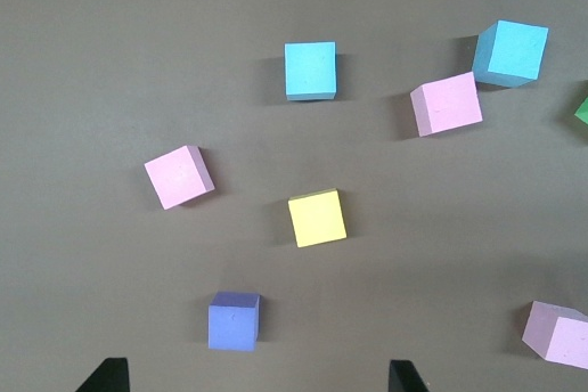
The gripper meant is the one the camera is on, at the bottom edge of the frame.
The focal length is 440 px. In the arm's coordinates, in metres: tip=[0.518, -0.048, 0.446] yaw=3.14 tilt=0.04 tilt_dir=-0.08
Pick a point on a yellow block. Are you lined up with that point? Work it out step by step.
Yellow block: pixel (317, 213)
Going straight down, the gripper lands at: (292, 234)
Error right in the image ≈ 0.032 m
Error up in the image ≈ 0.034 m
Image right, in the arm's axes = (cos(yaw), sin(yaw)) = (cos(3.14), sin(3.14)) = (-1.000, 0.002)
Image up, in the arm's axes = (-sin(yaw), cos(yaw)) = (-0.002, -1.000)
Move = error right · image right + error up · image up = 0.032 · (-1.000, 0.002) + 0.034 · (-0.002, -1.000) = (-0.032, -0.034) m
Target = tip + move = (0.518, -0.048) + (-0.032, -0.034) = (0.486, -0.082) m
Distance to move = √((-0.032)² + (-0.034)²) = 0.047 m
Lined up (within 0.02 m)? 0.047 ≥ 0.02, so no
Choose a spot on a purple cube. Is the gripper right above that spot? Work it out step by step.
Purple cube: pixel (233, 310)
Going straight down, the gripper lands at: (292, 234)
Error right in the image ≈ -0.078 m
Error up in the image ≈ -0.090 m
Image right, in the arm's axes = (cos(yaw), sin(yaw)) = (cos(3.14), sin(3.14)) = (-1.000, 0.002)
Image up, in the arm's axes = (-sin(yaw), cos(yaw)) = (-0.002, -1.000)
Move = error right · image right + error up · image up = -0.078 · (-1.000, 0.002) + (-0.090) · (-0.002, -1.000) = (0.078, 0.090) m
Target = tip + move = (0.518, -0.048) + (0.078, 0.090) = (0.596, 0.042) m
Distance to move = √(0.078² + 0.090²) = 0.119 m
Lined up (within 0.02 m)? 0.119 ≥ 0.02, so no
